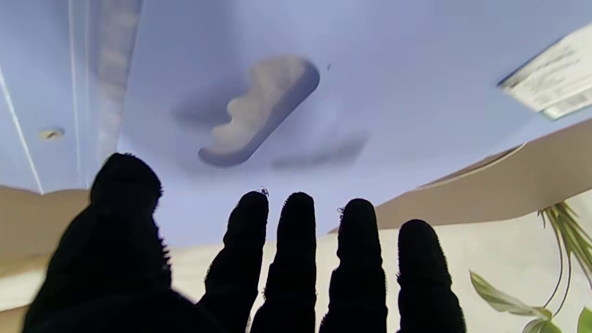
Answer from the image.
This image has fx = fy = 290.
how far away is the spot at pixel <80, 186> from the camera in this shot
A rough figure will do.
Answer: 23cm
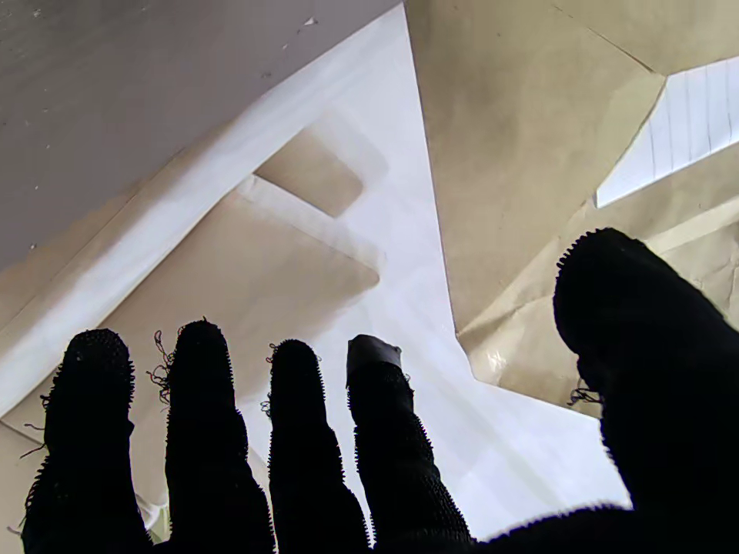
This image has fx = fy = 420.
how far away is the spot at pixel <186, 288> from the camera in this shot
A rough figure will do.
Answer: 50cm
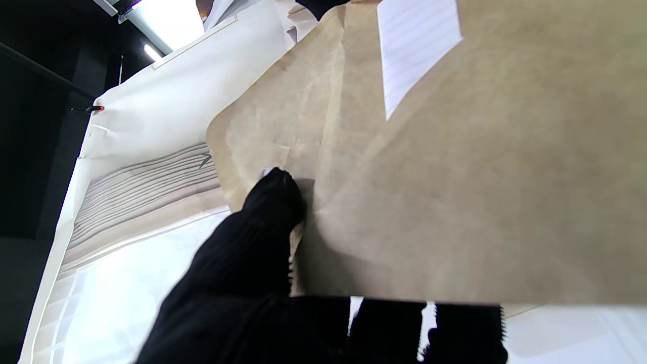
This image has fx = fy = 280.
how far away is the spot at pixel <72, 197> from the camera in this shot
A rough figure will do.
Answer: 82cm
